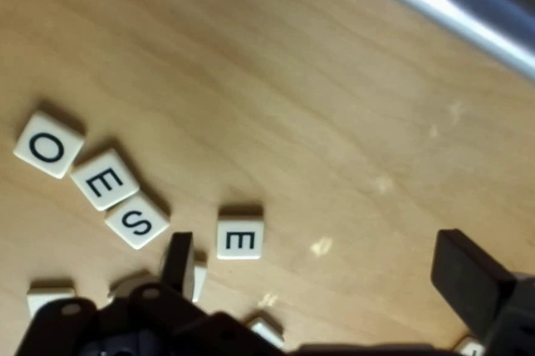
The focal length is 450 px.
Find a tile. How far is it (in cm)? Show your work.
Pixel: (50, 143)
Endpoints: (23, 130), (73, 160)
Apparent span = √((73 − 23)² + (160 − 130)²) = 58 px
Real span ≈ 1.9 cm
Depth = focal length × real span ÷ apparent span = 450 × 1.9 ÷ 58 = 14.7 cm
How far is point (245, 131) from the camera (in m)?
0.162
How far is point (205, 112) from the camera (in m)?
0.157
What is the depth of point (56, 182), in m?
0.165
